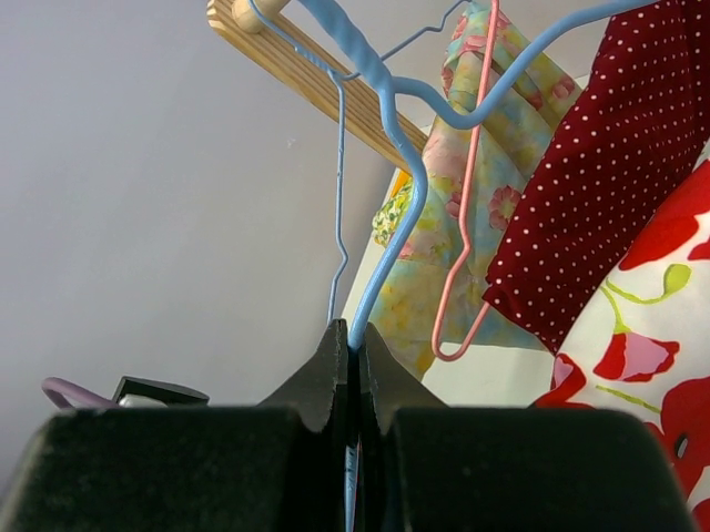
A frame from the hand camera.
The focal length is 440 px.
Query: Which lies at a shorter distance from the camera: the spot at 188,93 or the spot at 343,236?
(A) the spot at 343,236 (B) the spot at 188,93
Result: (B) the spot at 188,93
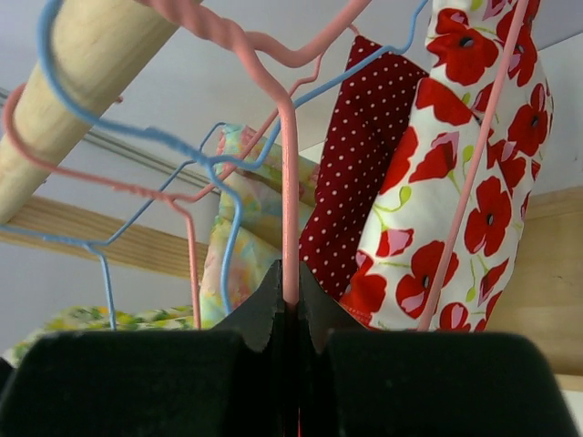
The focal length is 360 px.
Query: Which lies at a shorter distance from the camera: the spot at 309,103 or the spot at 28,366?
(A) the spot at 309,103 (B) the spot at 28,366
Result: (B) the spot at 28,366
